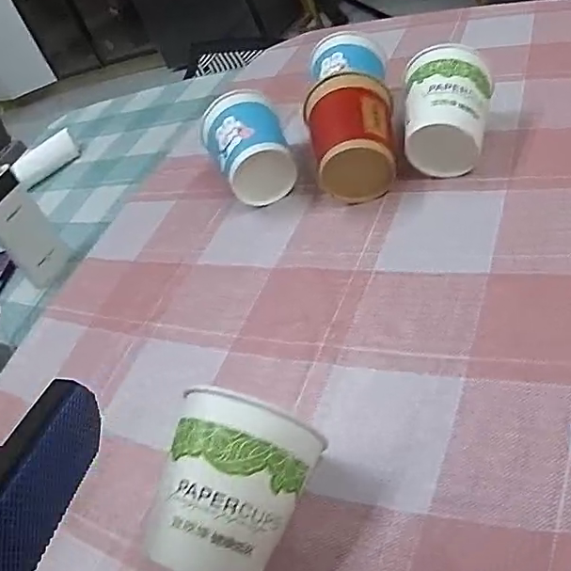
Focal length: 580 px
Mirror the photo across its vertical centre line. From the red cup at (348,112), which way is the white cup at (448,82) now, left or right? left
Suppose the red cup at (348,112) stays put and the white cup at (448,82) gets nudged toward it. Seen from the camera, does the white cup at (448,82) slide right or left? left
